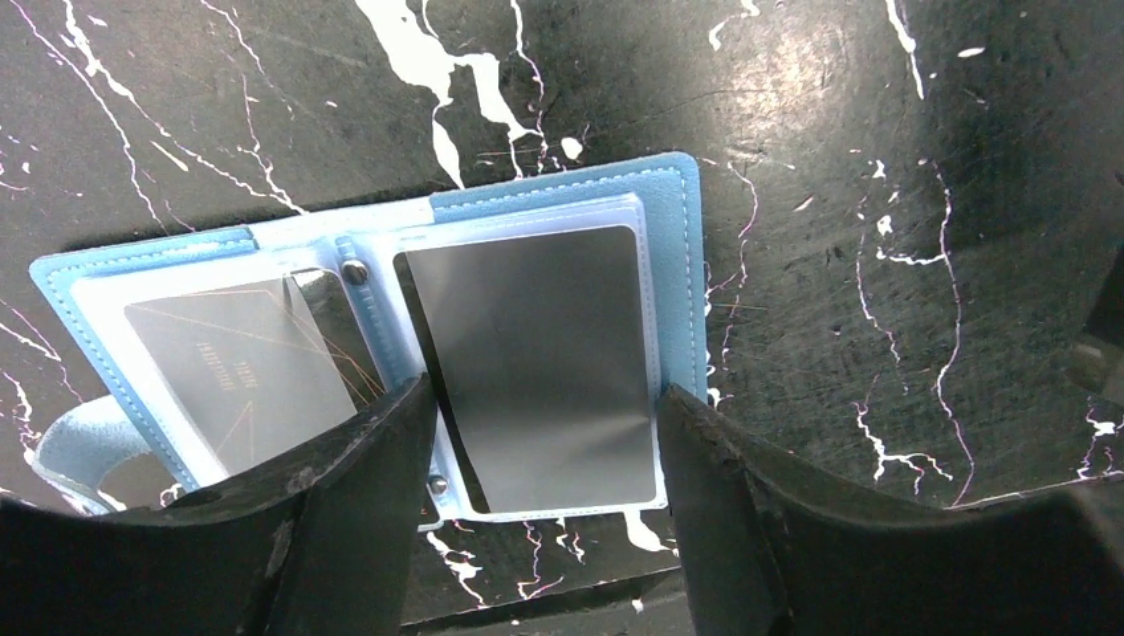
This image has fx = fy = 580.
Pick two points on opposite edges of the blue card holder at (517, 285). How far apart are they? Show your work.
Real size: about 16.4 cm
Edge pixels: (105, 381), (702, 327)
Apparent size = sqrt((702 - 105)^2 + (381 - 327)^2) = 599 px
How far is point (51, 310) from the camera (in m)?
0.148
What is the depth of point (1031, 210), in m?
0.126
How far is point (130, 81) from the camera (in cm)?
11.8
